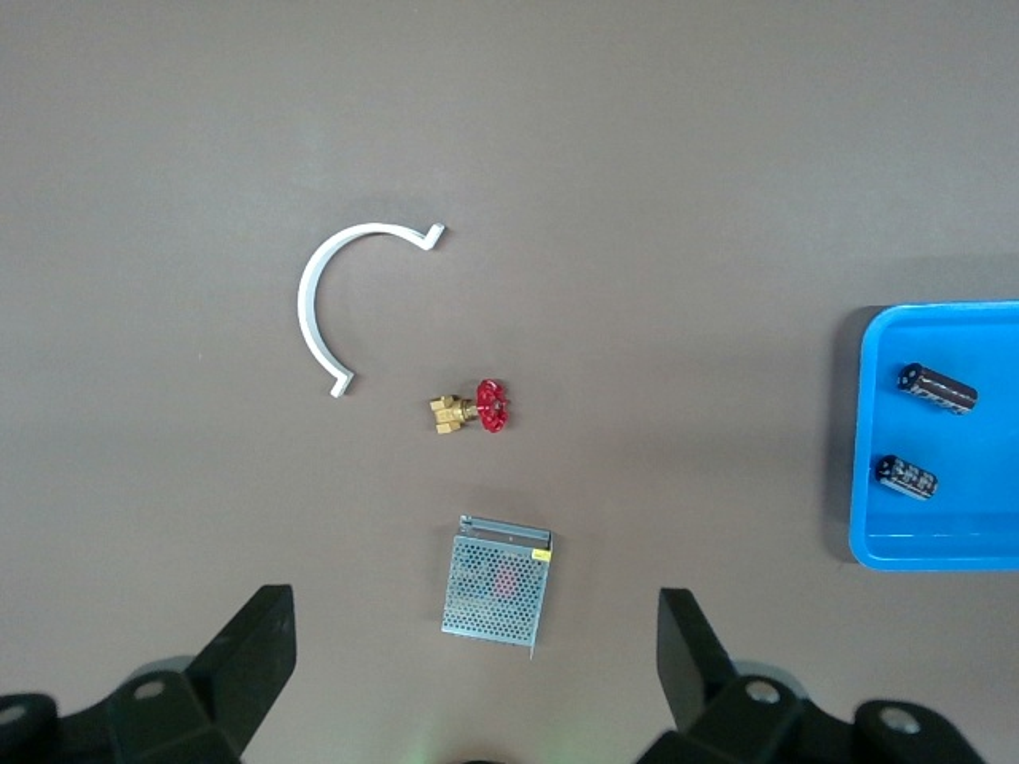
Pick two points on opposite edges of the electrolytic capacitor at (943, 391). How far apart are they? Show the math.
True size: about 7.0 cm
Opposite edges: (902, 373), (974, 404)
Size in the image = sqrt((974 - 902)^2 + (404 - 373)^2) = 78 px
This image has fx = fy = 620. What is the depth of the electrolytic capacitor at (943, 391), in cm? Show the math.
Depth = focal length * true size / size in the image = 620 * 7.0 / 78 = 55.6 cm
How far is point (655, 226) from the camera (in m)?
0.59
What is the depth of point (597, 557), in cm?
65.6
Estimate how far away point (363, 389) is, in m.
0.64
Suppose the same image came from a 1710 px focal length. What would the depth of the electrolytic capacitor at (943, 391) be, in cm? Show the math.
Depth = focal length * true size / size in the image = 1710 * 7.0 / 78 = 153.5 cm
